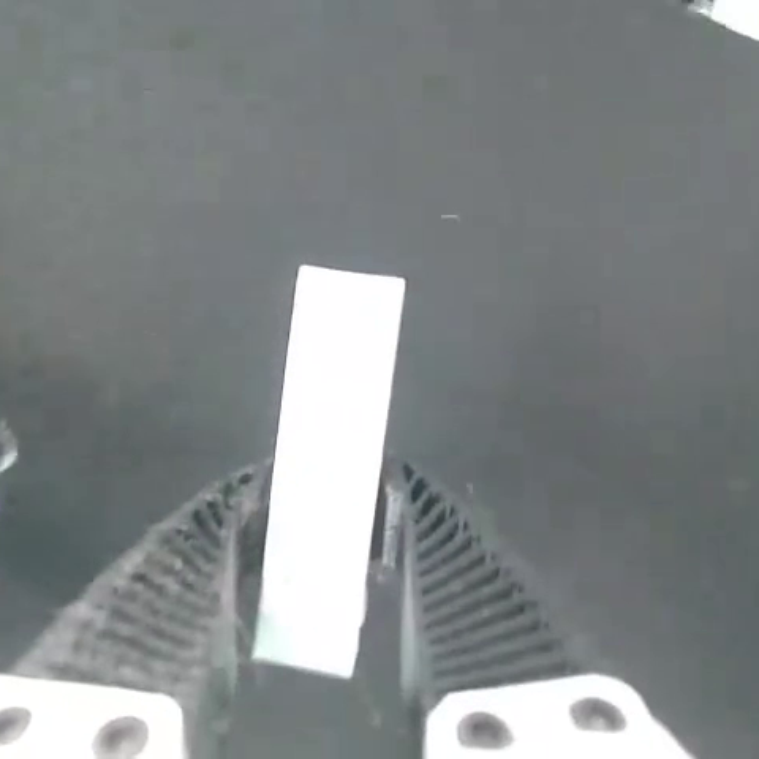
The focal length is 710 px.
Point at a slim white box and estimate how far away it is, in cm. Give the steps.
Position in the image: (337, 364)
Endpoints: (302, 669), (351, 272)
Span in the image = sqrt((351 - 302)**2 + (669 - 272)**2) = 400 px
Real span ~ 6.8 cm
Depth = focal length * real span / span in the image = 710 * 6.8 / 400 = 12.1 cm
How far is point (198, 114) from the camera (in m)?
0.24
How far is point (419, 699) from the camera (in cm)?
8.3
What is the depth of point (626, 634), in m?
0.25
